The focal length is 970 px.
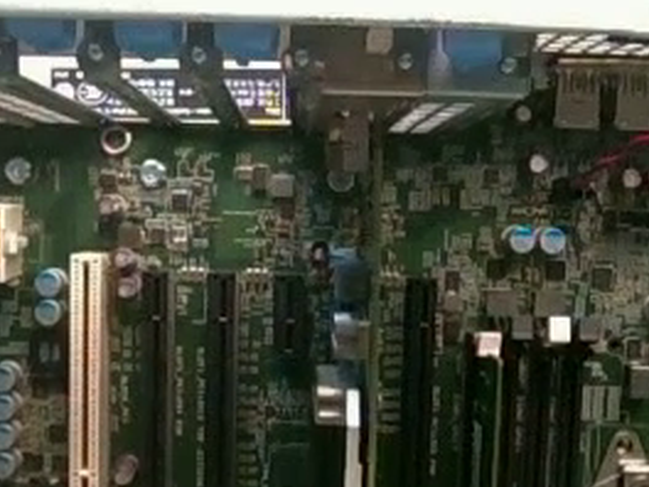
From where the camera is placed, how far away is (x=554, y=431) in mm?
305

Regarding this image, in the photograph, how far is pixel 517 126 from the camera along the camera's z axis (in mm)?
303

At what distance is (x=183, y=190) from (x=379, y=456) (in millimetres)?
104

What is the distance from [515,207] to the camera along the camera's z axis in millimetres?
305

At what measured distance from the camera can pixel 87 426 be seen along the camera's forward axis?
0.294m

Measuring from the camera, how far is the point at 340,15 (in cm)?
15.3

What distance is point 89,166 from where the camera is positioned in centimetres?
30.2

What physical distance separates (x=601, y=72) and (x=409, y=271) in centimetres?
8.2

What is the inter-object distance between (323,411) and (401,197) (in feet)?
0.290

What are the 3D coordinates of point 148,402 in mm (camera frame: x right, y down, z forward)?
(-55, 50, 301)

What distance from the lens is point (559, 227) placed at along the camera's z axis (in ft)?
1.002

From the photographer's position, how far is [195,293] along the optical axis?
0.304 metres

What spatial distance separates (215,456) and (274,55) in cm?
15.8

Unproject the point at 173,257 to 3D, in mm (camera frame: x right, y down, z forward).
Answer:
(-47, 5, 304)

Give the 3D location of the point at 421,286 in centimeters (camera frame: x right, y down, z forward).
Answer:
(3.0, 1.4, 30.0)

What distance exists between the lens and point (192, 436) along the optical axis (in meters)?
0.305

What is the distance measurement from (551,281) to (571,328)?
0.020 metres

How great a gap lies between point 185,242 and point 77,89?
3.39 inches
